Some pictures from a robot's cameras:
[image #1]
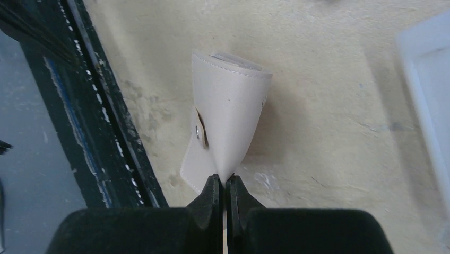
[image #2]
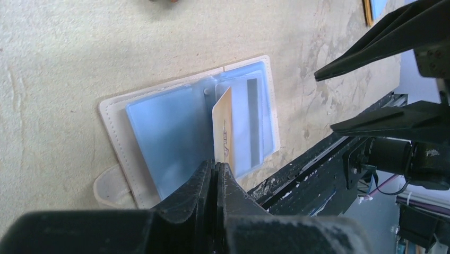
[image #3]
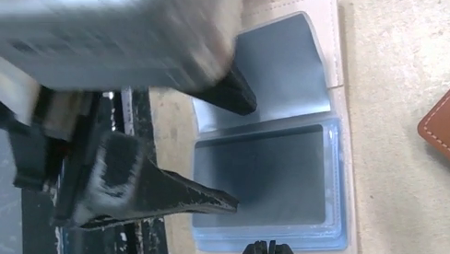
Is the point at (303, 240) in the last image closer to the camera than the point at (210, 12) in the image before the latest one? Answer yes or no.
No.
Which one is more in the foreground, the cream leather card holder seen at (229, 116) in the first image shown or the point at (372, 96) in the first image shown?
The cream leather card holder seen at (229, 116) in the first image shown.
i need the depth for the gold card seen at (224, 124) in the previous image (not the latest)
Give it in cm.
15.2 cm.
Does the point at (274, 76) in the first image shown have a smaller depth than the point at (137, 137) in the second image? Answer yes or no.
No.
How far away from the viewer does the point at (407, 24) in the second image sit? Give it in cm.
13.9 cm.
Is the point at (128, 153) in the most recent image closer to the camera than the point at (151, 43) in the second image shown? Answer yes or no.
Yes.
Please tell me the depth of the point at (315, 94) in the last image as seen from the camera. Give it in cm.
22.2 cm.
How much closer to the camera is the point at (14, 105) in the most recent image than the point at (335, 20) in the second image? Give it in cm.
21.7 cm.
